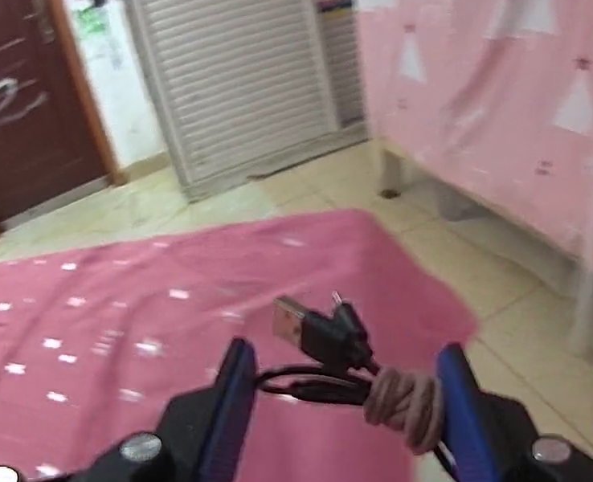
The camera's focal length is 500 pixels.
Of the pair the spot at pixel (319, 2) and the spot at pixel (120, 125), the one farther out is the spot at pixel (120, 125).
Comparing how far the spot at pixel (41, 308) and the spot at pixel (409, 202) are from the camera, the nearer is the spot at pixel (41, 308).
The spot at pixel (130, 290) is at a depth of 1 foot.
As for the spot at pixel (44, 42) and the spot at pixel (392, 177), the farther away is the spot at pixel (44, 42).
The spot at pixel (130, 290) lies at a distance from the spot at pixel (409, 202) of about 5 feet.
